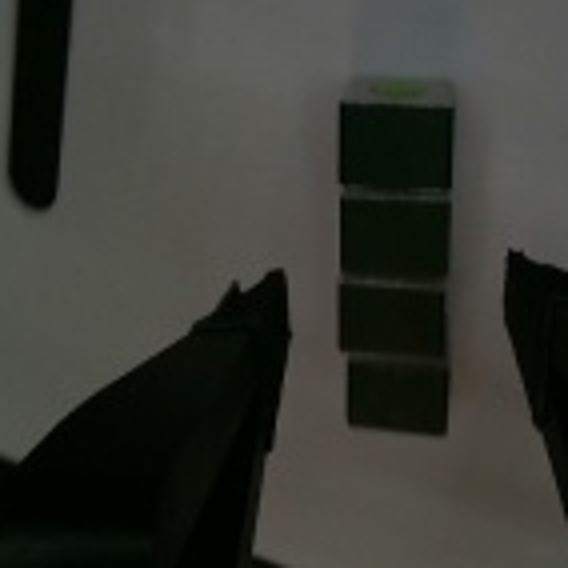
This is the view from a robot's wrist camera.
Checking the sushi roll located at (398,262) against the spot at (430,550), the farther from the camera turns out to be the spot at (430,550).
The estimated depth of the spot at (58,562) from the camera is 0.076 m.
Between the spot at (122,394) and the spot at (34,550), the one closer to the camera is the spot at (34,550).
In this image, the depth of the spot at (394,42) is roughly 0.200 m.
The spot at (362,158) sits 0.184 m from the camera.
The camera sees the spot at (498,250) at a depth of 0.212 m.
